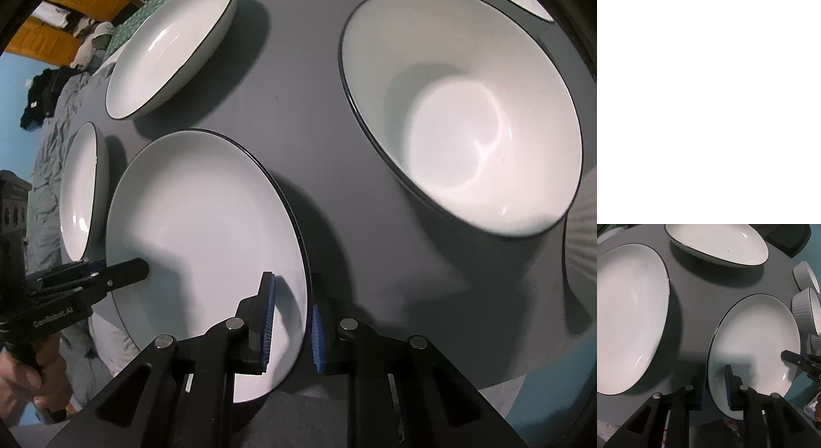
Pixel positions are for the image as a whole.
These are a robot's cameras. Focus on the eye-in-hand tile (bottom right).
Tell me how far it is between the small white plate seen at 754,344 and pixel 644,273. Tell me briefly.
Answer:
Around 16.0 cm, point to point.
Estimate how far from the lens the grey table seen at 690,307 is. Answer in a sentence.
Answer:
I'd estimate 10.8 cm.
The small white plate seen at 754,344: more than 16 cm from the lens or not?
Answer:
no
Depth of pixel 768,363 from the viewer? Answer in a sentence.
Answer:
The camera is 12.8 cm from pixel 768,363.
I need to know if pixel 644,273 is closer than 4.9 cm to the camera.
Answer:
no
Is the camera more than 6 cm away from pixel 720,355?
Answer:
yes
